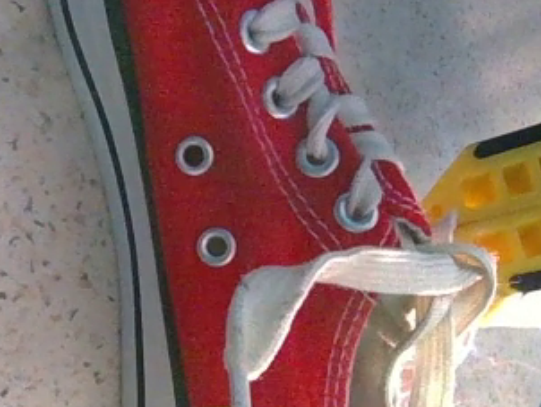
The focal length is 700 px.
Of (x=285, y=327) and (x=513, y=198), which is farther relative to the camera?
(x=513, y=198)

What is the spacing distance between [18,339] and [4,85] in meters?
0.058

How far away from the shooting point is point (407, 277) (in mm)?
138

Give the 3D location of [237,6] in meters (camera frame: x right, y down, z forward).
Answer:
(-0.007, -0.043, 0.153)

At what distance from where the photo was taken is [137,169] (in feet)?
0.524

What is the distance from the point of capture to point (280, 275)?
102 mm

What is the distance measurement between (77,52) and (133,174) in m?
0.031

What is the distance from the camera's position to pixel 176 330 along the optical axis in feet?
0.514

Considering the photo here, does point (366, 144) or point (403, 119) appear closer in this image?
point (366, 144)

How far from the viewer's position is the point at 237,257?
0.152m

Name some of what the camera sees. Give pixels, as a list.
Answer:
- white laces (276, 294)

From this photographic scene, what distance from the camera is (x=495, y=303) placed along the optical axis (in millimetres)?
207

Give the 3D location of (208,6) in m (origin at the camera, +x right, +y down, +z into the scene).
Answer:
(-0.013, -0.043, 0.150)

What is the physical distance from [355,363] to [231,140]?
5.6 cm

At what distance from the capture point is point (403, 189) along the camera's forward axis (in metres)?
0.162

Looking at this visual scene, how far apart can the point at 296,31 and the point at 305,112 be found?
19mm

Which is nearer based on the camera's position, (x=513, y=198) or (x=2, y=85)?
(x=2, y=85)

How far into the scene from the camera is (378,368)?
0.158m
